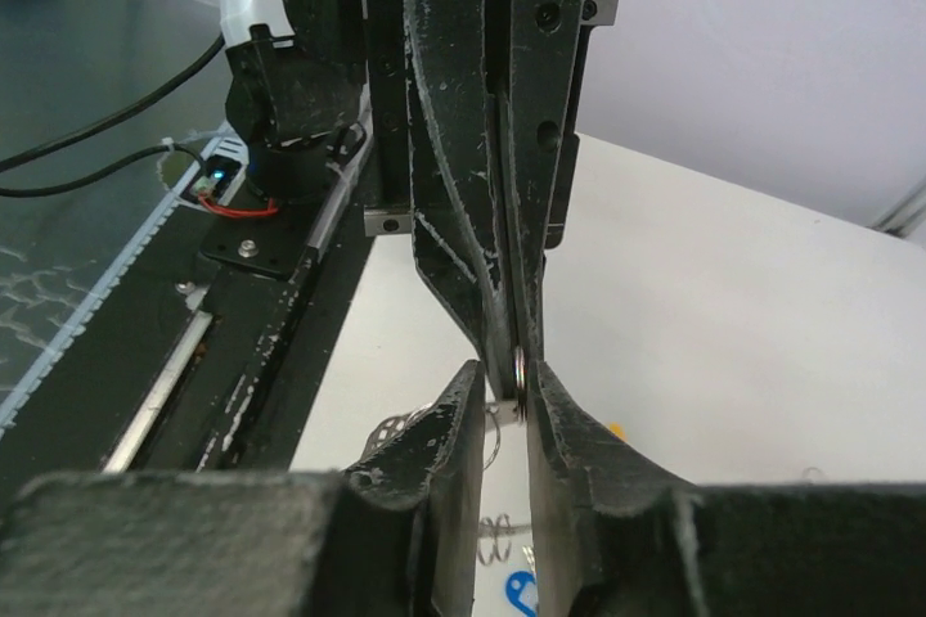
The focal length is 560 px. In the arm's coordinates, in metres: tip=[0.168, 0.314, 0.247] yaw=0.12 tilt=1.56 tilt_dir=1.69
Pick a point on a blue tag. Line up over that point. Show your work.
Blue tag: pixel (520, 581)
Spot straight below the gripper: (494, 394)
Offset right in the image ≈ 0.072 m
Offset up in the image ≈ 0.001 m
Image right, in the arm's axes = (cos(yaw), sin(yaw)) = (cos(0.12), sin(0.12)) = (0.993, 0.120)
Image up, in the arm's axes = (-sin(yaw), cos(yaw)) = (-0.120, 0.993)
Move = offset right × image right + offset up × image up = 0.072 × (0.993, 0.120) + 0.001 × (-0.120, 0.993) = (0.071, 0.010) m
Goal = tip + move = (0.168, 0.314) + (0.071, 0.010) = (0.239, 0.324) m
Distance to move = √(0.071² + 0.010²) = 0.072 m
Lined up before the move (within 0.02 m)? 0.072 ≥ 0.02, so no
